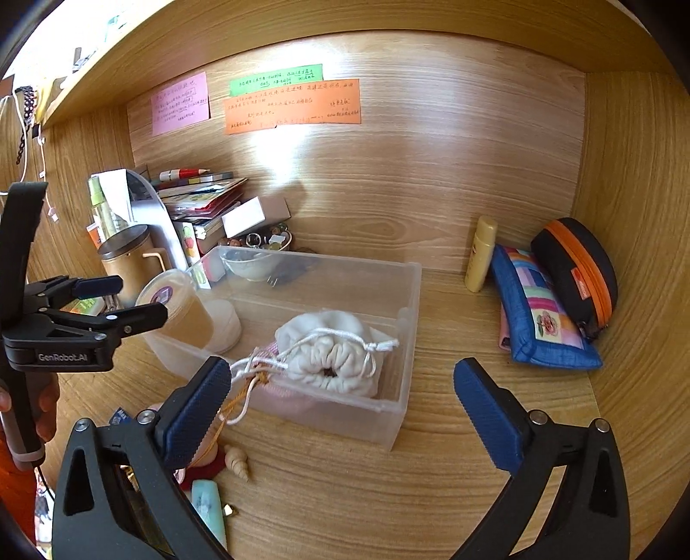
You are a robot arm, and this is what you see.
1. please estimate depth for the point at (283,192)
The depth is 0.379 meters.
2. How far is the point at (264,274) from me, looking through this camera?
About 0.330 meters.
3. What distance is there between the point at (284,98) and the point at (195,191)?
I get 0.182 meters.
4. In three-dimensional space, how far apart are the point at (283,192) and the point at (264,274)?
Estimated: 0.136 meters.
